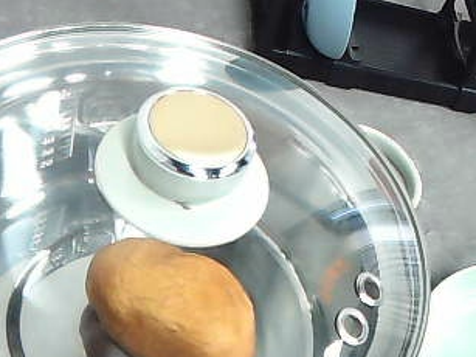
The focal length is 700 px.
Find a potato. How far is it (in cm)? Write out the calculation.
Pixel: (171, 306)
Endpoints: (87, 276), (255, 344)
Size in pixels = √((255 - 87)² + (344 - 276)²) = 181 px
Real size ≈ 8.9 cm
Depth = focal length · real size / size in pixels = 700 · 8.9 / 181 = 34.4 cm
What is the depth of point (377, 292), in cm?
34.4
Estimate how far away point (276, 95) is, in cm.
38.3
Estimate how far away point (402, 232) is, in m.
0.353
